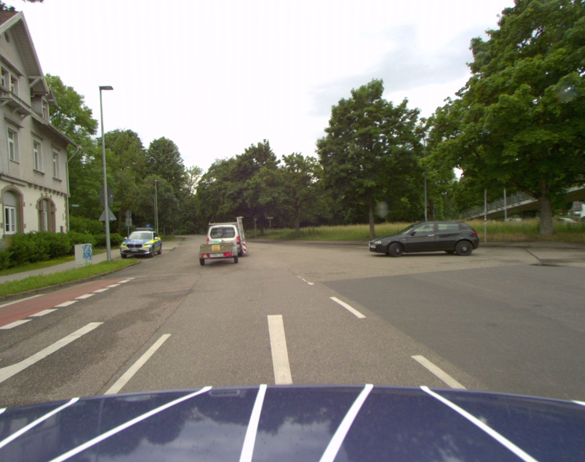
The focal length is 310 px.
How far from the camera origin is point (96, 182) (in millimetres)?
32121

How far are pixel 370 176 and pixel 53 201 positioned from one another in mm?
23357

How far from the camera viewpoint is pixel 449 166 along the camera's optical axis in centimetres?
1906

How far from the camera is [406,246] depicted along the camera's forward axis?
13177mm

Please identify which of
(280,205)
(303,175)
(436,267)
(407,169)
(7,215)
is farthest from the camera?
(280,205)

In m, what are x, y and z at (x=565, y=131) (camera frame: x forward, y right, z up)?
(15.17, 12.05, 4.42)

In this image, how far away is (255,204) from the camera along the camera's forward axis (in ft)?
113

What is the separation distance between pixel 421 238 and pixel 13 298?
1370cm

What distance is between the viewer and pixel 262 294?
7526 millimetres

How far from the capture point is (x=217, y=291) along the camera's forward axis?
8.02m

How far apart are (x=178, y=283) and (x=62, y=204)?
811 inches

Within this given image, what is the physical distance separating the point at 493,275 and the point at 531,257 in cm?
567

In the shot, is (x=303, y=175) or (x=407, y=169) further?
(x=303, y=175)

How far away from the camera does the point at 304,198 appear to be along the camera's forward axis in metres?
32.4

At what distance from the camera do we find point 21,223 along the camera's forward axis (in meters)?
17.1

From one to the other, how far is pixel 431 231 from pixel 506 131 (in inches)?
393

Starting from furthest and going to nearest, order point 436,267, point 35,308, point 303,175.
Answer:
point 303,175 > point 436,267 > point 35,308

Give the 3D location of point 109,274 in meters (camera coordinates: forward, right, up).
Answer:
(11.65, -7.21, -1.72)

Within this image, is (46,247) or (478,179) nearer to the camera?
(46,247)

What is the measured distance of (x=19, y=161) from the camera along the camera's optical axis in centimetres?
1679

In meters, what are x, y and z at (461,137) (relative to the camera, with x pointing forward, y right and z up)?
(16.84, 8.49, 4.75)

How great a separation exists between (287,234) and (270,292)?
3016cm

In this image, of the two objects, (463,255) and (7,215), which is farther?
(7,215)
